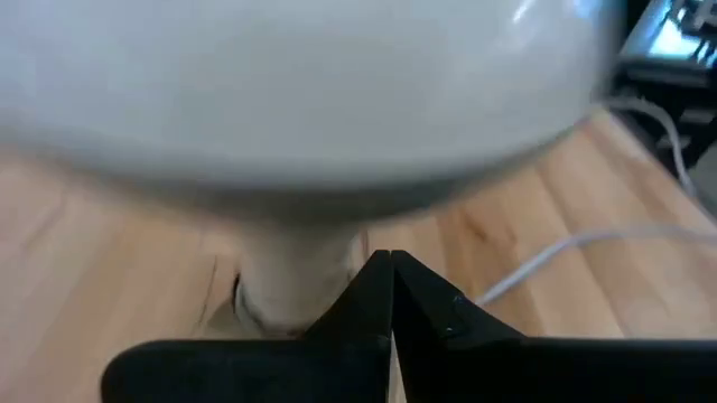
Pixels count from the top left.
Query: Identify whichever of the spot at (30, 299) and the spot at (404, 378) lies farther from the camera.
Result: spot at (30, 299)
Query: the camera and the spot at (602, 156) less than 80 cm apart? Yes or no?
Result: yes
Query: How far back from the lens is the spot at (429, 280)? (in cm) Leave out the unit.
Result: 8.3
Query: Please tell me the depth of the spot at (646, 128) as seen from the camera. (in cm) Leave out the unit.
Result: 40.8
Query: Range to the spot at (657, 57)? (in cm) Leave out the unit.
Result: 48.7
